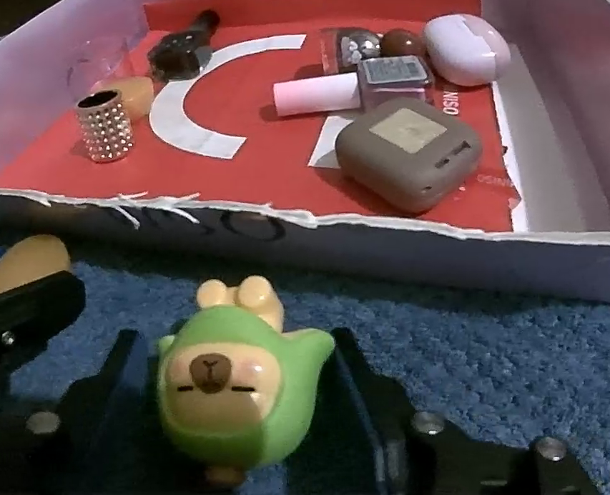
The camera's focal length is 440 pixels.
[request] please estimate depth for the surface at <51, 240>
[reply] 149 mm.
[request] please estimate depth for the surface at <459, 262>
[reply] 119 mm.
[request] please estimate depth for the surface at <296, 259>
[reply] 139 mm.
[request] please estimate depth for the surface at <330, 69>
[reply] 216 mm.
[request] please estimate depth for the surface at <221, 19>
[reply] 292 mm.
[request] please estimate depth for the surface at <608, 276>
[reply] 111 mm.
